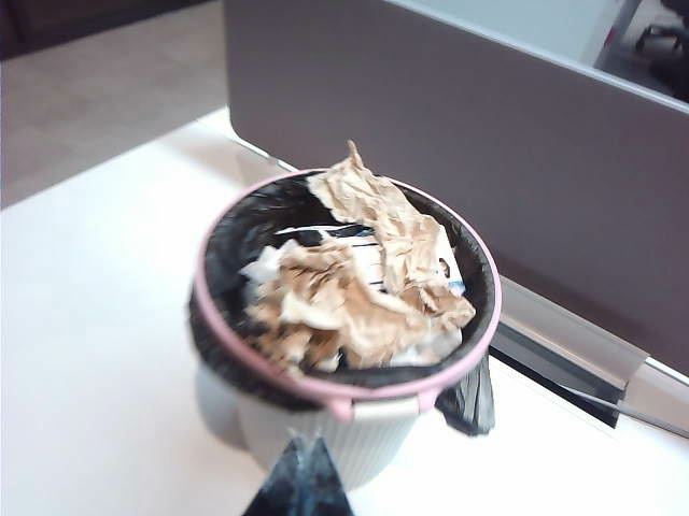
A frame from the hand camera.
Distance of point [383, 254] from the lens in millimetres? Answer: ~413 millimeters.
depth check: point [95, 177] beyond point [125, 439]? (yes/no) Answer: Yes.
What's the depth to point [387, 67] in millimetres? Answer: ~667 millimeters.
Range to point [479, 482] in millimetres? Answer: ~555 millimeters.
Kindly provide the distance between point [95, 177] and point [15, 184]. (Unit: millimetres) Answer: ~1330 millimeters.
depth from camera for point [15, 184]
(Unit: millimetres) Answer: ~1864 millimeters.
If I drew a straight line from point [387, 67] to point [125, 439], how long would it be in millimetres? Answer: ~559 millimeters.
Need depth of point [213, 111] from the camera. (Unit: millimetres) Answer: ~2433 millimeters.
